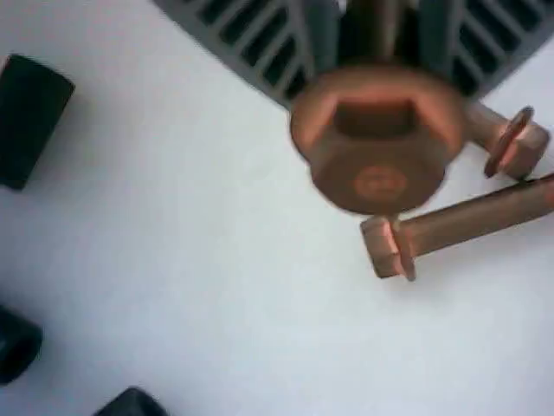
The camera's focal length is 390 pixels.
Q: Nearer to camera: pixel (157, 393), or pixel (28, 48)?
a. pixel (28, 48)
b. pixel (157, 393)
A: a.
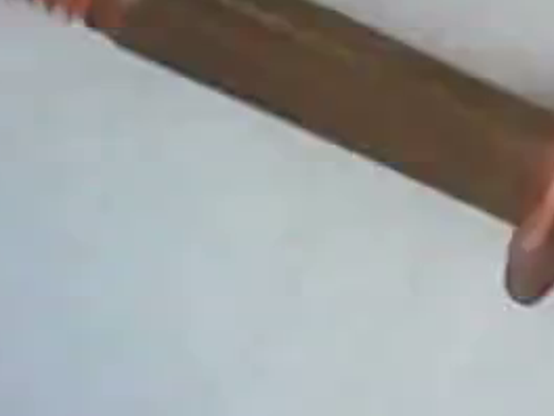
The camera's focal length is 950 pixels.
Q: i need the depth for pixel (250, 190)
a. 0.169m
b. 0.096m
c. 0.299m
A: a.
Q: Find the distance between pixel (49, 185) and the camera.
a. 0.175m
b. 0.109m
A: a.
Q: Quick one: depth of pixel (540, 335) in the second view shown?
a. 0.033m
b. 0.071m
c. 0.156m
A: c.
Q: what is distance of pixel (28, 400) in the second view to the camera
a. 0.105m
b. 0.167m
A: b.
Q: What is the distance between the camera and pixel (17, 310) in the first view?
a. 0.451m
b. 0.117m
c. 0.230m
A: c.
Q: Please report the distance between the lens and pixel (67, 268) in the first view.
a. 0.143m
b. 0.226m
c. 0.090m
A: b.
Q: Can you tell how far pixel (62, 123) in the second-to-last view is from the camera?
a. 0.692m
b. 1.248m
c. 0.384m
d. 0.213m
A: d.
